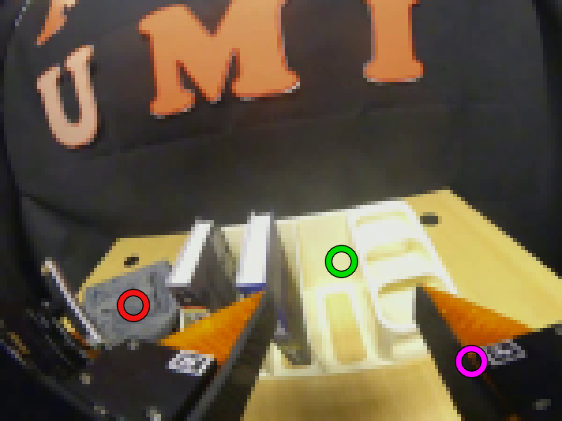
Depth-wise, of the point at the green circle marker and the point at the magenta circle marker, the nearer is the point at the magenta circle marker.
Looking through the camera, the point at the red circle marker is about 46.2 cm away.
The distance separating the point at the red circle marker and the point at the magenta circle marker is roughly 57.1 cm.
